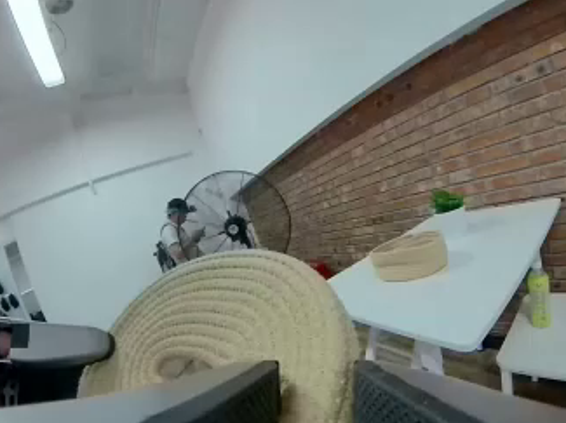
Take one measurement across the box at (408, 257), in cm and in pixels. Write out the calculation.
Physical size ≈ 19.8 cm
Opposite edges: (373, 269), (445, 246)
Size in pixels = √((445 - 373)² + (269 - 246)²) = 76 px
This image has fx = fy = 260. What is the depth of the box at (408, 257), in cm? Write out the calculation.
Depth = focal length · physical size / size in pixels = 260 · 19.8 / 76 = 67.7 cm
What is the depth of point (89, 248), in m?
2.356
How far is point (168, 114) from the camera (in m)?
2.932
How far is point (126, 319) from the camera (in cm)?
17.5
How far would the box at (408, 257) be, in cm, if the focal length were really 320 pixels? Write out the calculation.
Depth = focal length · physical size / size in pixels = 320 · 19.8 / 76 = 83.4 cm
